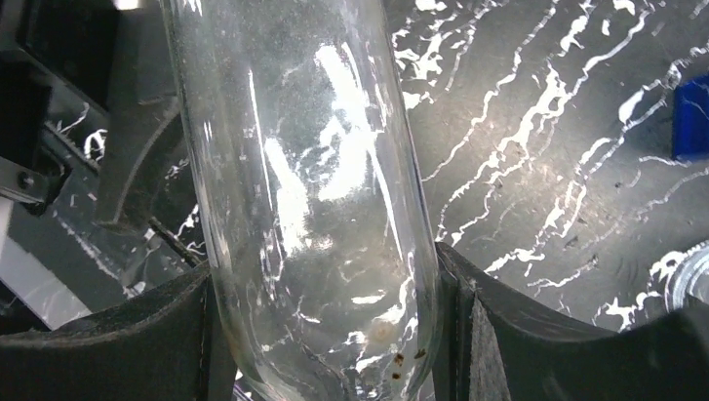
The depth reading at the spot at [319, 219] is 106 millimetres.
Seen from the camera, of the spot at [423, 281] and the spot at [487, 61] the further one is the spot at [487, 61].
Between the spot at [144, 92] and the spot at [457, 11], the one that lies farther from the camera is the spot at [457, 11].
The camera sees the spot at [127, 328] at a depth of 72 millimetres.
